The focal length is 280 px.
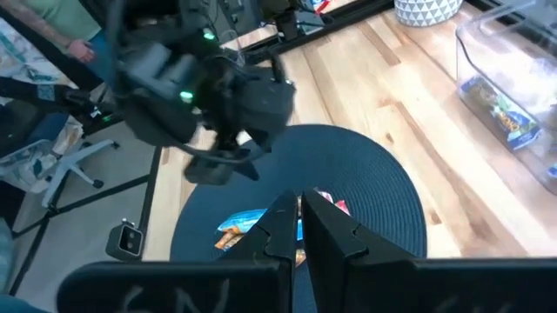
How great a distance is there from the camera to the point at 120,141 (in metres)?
2.350

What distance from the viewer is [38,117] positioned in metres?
1.740

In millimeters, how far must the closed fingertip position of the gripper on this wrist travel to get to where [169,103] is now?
156

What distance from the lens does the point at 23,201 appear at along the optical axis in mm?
2233

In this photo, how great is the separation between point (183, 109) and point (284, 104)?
0.364ft

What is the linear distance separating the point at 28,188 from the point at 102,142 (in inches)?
28.14

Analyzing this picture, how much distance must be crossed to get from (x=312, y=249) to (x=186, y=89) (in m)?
0.184

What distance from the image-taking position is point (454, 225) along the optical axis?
1.107 ft

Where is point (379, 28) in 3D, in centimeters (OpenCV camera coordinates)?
(23.1, -28.6, 63.8)

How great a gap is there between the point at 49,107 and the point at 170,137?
2.221ft

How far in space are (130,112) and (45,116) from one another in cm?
204.0

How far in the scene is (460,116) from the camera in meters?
0.425

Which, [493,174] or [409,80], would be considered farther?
[409,80]

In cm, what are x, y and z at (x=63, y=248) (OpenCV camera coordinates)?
(-135.0, 59.6, 178.1)

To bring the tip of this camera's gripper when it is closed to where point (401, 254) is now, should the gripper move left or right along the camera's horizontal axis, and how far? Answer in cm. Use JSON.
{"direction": "right", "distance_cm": 1.7}

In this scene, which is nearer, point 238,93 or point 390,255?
point 390,255

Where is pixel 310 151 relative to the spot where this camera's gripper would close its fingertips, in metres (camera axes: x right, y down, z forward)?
(0.046, -0.023, 0.374)

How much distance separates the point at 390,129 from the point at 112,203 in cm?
195.1

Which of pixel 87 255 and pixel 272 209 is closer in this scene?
pixel 272 209

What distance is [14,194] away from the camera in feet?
7.186

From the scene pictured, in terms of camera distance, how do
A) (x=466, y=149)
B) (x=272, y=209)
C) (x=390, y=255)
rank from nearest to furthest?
(x=390, y=255) → (x=272, y=209) → (x=466, y=149)

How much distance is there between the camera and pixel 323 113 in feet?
1.747

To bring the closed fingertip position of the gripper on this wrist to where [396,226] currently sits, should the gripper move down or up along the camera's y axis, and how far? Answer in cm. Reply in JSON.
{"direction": "down", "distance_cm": 7.3}

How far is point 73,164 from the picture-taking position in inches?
84.07

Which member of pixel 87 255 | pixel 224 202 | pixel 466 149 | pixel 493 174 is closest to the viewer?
pixel 493 174

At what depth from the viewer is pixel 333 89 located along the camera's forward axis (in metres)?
0.564

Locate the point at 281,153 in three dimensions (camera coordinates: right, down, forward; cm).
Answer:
(0.9, -0.2, 50.5)
